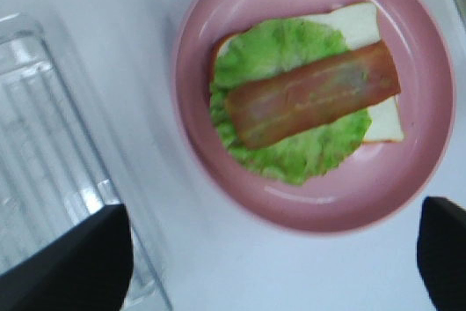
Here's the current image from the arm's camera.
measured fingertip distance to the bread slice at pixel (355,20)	22.8 centimetres
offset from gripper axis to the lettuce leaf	0.7 centimetres right / 1.3 centimetres up
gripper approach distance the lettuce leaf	19.3 centimetres
